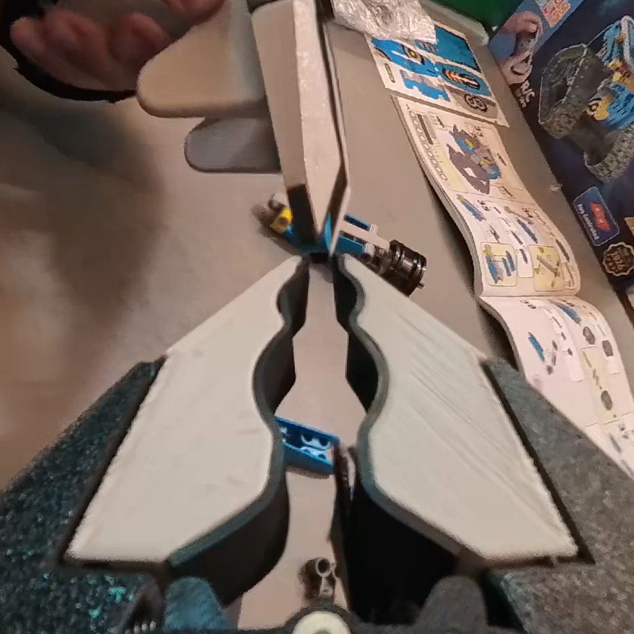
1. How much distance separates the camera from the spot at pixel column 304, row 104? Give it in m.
Roughly 0.141 m
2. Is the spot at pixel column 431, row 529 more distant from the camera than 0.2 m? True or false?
False
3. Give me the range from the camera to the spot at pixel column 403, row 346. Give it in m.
Roughly 0.098 m
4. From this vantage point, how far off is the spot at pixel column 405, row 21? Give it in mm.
Roughly 410 mm
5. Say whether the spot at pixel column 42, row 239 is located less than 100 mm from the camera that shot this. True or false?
False
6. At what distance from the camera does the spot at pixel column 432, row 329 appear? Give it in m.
Roughly 0.103 m
